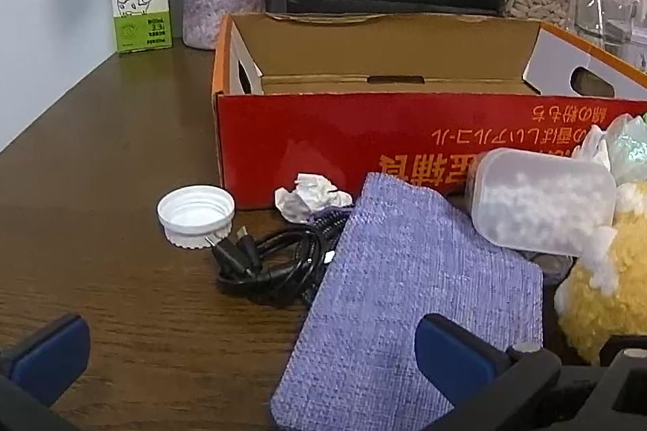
**How far is the yellow-and-white plush animal near column 635, row 279 from where the picture was taken (centimeters)? A rough figure will do. Number only.**
15

**What width must the gripper clear to close on the white cap near column 194, row 214 (centimeters)? A rough figure will do. Number only.**
4

